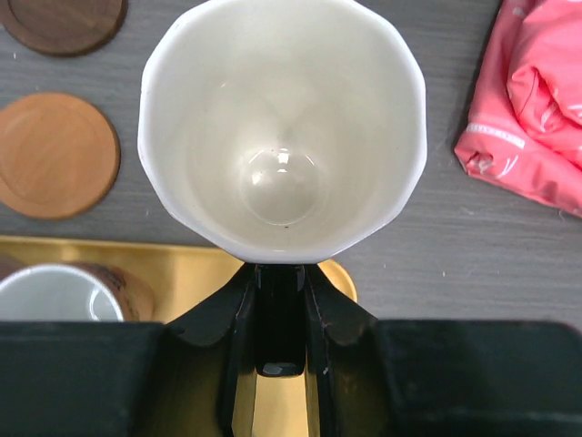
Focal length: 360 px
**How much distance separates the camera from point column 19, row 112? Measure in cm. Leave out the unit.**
24.5

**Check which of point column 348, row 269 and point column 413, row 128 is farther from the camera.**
point column 348, row 269

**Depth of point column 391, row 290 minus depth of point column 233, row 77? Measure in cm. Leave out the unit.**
15.0

